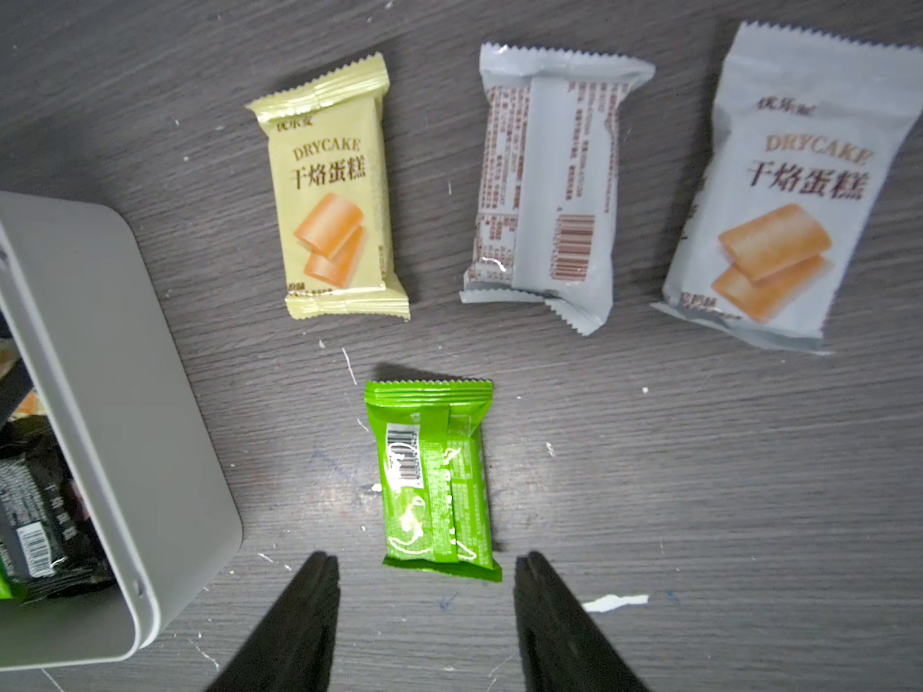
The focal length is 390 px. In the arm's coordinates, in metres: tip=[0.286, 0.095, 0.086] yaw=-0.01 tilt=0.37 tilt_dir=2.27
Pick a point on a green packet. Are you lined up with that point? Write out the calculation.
Green packet: at (424, 416)
Where the gripper would land: (481, 450)
Error right in the picture ≈ -0.025 m
Error up in the picture ≈ 0.011 m
Picture right, in the arm's axes = (cos(yaw), sin(yaw)) = (cos(-0.01), sin(-0.01)) = (1.000, -0.010)
Picture up, in the arm's axes = (-sin(yaw), cos(yaw)) = (0.010, 1.000)
Move = error right × picture right + error up × picture up = -0.025 × (1.000, -0.010) + 0.011 × (0.010, 1.000) = (-0.025, 0.011) m
Target = tip + move = (0.286, 0.095) + (-0.025, 0.011) = (0.261, 0.106) m
Distance to move = √((-0.025)² + 0.011²) = 0.027 m
Lined up (within 0.02 m)? 0.027 ≥ 0.02, so no
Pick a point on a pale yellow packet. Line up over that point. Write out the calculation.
Pale yellow packet: at (321, 121)
Where the gripper would land: (481, 450)
Error right in the picture ≈ -0.062 m
Error up in the picture ≈ 0.118 m
Picture right, in the arm's axes = (cos(yaw), sin(yaw)) = (cos(-0.01), sin(-0.01)) = (1.000, -0.010)
Picture up, in the arm's axes = (-sin(yaw), cos(yaw)) = (0.010, 1.000)
Move = error right × picture right + error up × picture up = -0.062 × (1.000, -0.010) + 0.118 × (0.010, 1.000) = (-0.061, 0.119) m
Target = tip + move = (0.286, 0.095) + (-0.061, 0.119) = (0.225, 0.214) m
Distance to move = √((-0.061)² + 0.119²) = 0.134 m
Lined up already (within 0.02 m)? 0.134 ≥ 0.02, so no
